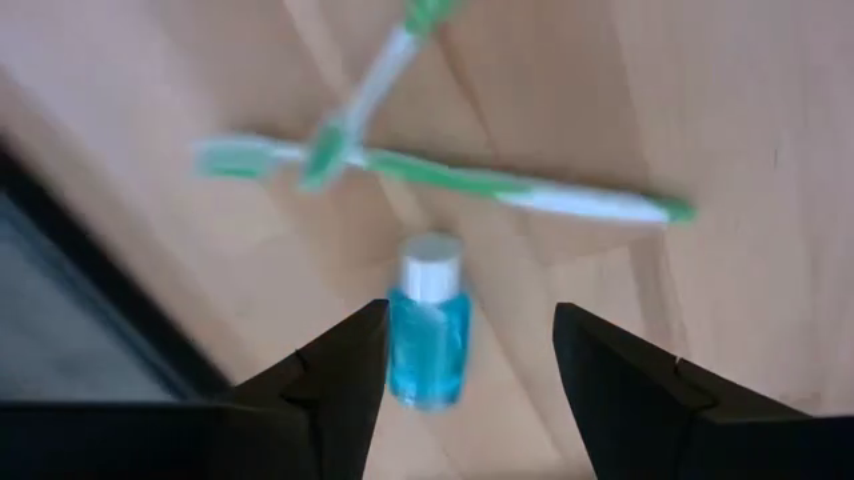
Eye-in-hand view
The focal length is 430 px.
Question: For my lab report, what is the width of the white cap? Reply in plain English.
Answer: To grasp the white cap, the gripper must open about 0.022 metres.

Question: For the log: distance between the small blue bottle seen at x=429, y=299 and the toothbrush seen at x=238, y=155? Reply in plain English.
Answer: From the small blue bottle seen at x=429, y=299 to the toothbrush seen at x=238, y=155 it is 0.090 metres.

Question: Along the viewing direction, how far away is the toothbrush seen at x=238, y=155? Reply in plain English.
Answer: The camera depth at the toothbrush seen at x=238, y=155 is 0.163 metres.

